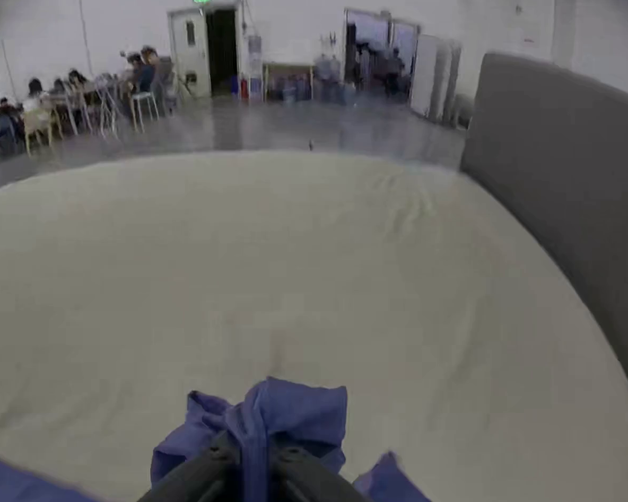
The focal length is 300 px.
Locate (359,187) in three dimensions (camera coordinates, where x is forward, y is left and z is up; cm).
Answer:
(82.3, -12.7, 17.3)

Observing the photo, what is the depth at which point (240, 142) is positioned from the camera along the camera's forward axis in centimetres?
295.7

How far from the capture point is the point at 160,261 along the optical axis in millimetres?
488

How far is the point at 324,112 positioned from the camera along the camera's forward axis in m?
4.935

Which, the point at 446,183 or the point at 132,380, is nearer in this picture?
the point at 132,380

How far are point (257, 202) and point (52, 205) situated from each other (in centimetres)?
62.8

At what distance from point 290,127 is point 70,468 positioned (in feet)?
13.015

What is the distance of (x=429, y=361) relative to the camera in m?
0.384

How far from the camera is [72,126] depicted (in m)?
3.825

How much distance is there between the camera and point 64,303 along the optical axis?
0.376 m

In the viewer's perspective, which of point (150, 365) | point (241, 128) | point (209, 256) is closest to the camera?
point (150, 365)

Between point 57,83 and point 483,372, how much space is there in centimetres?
758.7

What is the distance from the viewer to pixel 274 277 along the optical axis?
18.93 inches

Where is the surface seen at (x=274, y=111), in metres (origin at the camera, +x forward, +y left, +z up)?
(4.734, 0.556, 2.347)

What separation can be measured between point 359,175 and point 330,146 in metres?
2.315

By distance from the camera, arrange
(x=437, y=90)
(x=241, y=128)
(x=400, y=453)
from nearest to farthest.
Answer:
(x=400, y=453), (x=241, y=128), (x=437, y=90)

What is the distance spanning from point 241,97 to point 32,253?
250.19 inches

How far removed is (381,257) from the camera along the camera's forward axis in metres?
0.561

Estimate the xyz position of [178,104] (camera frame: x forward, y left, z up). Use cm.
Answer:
(530.3, 252.2, 308.1)

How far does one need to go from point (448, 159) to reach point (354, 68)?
14.645 feet

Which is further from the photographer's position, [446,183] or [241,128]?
[241,128]

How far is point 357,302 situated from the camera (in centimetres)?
45.8

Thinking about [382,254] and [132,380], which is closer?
[132,380]
